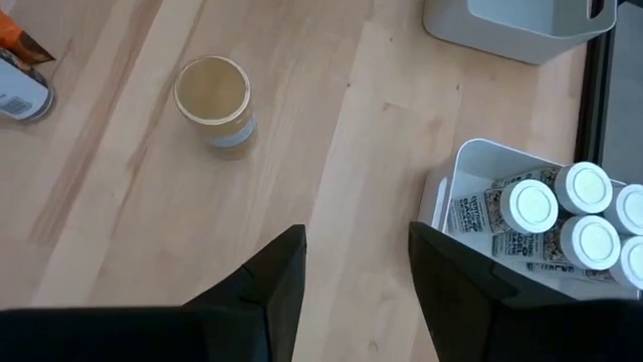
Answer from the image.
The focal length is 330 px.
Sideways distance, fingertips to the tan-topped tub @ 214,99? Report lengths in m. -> 0.095 metres to the left.
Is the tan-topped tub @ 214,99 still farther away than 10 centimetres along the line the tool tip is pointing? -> Yes.
